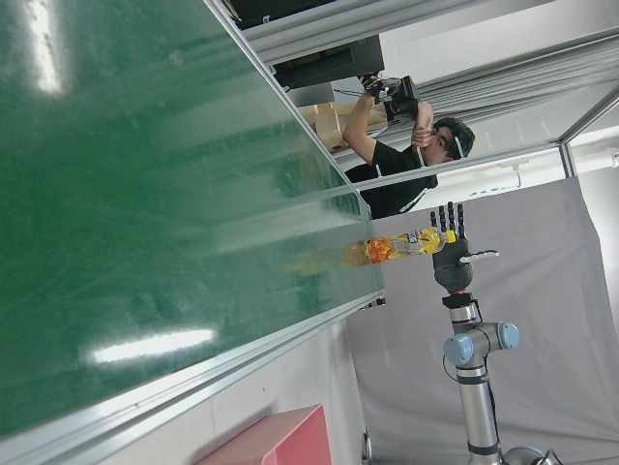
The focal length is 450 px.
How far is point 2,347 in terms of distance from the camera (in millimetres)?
127

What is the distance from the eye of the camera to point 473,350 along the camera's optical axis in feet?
3.857

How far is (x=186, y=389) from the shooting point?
0.209 m

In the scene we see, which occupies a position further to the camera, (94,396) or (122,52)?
(122,52)

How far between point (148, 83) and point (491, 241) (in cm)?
159.4

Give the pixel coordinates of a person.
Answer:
(405, 166)

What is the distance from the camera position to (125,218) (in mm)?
186

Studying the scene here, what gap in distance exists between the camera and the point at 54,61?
166 mm

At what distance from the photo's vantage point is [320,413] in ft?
2.635

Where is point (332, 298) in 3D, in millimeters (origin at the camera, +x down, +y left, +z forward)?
(92, -29, 617)

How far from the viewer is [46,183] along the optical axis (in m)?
0.150

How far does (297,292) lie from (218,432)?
1.084ft

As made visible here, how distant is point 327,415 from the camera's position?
1199mm

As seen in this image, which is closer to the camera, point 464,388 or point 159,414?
point 159,414

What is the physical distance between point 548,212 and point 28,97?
1.721 metres

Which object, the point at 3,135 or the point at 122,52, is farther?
the point at 122,52

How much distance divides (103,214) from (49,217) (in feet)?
0.083

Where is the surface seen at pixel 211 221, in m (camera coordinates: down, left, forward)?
(-0.006, 0.059, 0.267)
